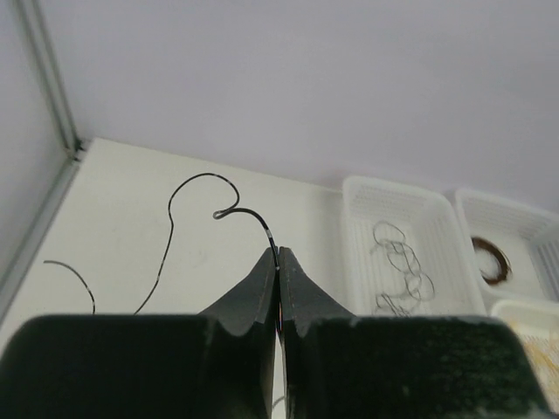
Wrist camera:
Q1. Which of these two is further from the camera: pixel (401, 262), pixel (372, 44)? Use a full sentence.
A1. Of pixel (401, 262) and pixel (372, 44), the one farther from the camera is pixel (401, 262).

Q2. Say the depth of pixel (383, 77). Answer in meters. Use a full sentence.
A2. From the lens, pixel (383, 77) is about 0.577 m away.

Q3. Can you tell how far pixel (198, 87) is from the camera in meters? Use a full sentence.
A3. Pixel (198, 87) sits 0.609 m from the camera.

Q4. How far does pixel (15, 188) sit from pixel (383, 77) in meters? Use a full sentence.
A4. The 3D distance between pixel (383, 77) and pixel (15, 188) comes to 0.654 m.

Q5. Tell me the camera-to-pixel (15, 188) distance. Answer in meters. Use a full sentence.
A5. Pixel (15, 188) appears at a camera distance of 0.577 m.

